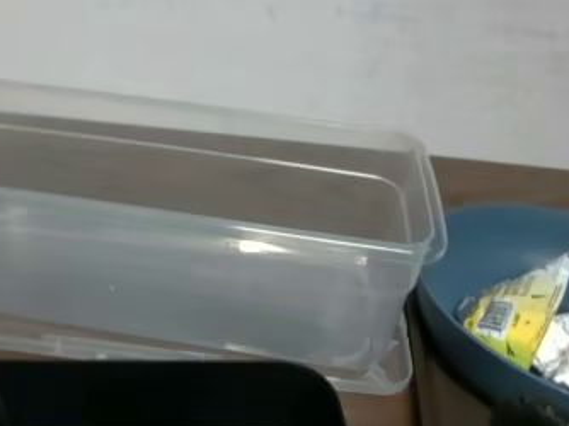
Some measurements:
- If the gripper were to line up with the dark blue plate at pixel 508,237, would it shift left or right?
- right
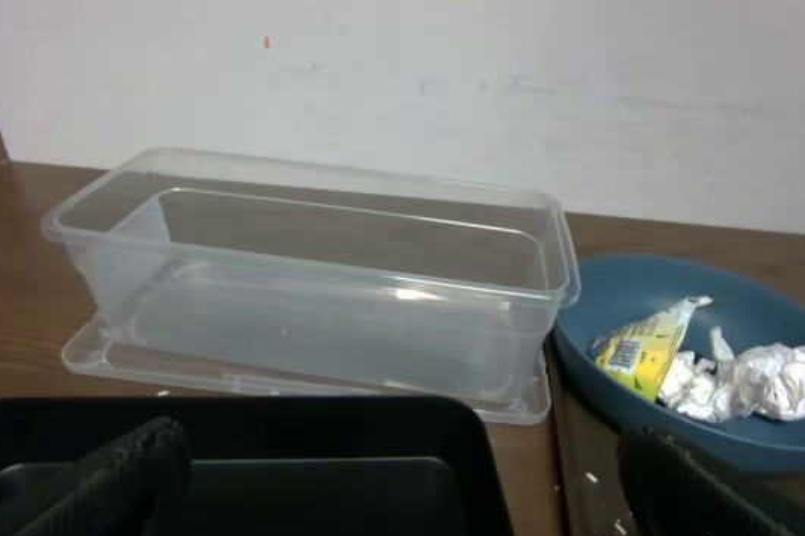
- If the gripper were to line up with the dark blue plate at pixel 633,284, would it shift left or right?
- right
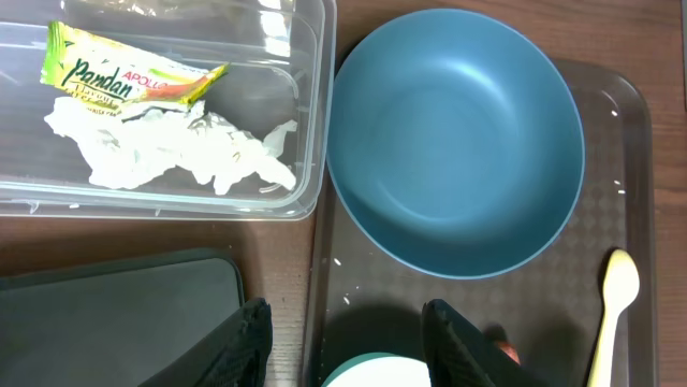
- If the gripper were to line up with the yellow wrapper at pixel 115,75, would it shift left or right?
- left
